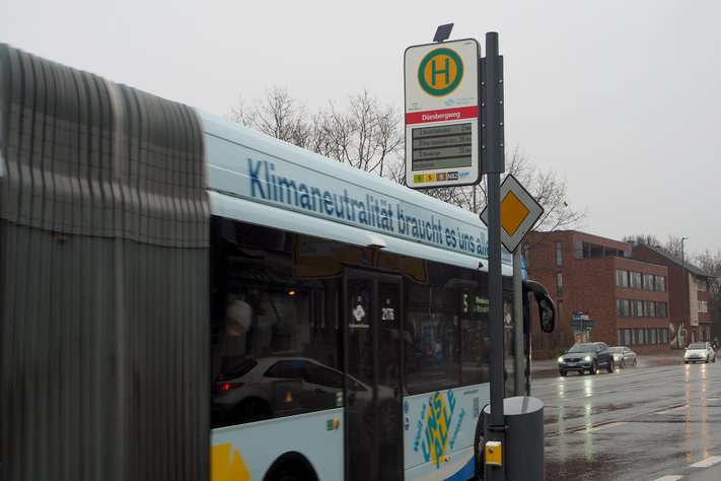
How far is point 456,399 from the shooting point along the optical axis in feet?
25.7

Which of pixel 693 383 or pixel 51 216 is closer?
pixel 51 216

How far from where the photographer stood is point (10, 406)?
125 inches

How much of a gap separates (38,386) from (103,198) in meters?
0.94

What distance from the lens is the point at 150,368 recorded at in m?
3.85

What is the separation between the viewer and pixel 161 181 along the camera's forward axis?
4.11 meters

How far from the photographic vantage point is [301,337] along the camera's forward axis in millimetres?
5109

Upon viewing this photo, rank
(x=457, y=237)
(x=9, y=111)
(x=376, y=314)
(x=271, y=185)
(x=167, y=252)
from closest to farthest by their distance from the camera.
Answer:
(x=9, y=111) → (x=167, y=252) → (x=271, y=185) → (x=376, y=314) → (x=457, y=237)

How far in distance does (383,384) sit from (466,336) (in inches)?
84.1

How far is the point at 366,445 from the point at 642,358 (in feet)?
238

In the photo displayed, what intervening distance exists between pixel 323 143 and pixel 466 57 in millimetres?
35373

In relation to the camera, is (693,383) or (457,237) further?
(693,383)

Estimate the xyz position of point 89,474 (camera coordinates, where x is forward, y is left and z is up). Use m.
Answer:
(3.48, 1.21, -1.04)

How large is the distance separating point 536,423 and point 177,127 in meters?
2.99

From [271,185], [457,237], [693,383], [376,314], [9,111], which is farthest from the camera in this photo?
[693,383]

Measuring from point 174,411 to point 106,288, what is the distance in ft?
2.48

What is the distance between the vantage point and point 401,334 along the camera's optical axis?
662 cm

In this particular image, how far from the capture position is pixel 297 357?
16.6 ft

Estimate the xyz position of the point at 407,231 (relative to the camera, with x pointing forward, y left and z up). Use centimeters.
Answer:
(706, -42, 8)

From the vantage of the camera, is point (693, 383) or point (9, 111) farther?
point (693, 383)

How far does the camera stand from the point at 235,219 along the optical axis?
179 inches

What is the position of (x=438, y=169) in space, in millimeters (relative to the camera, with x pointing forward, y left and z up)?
(5121, -513, 463)

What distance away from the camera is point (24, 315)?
3.26 meters
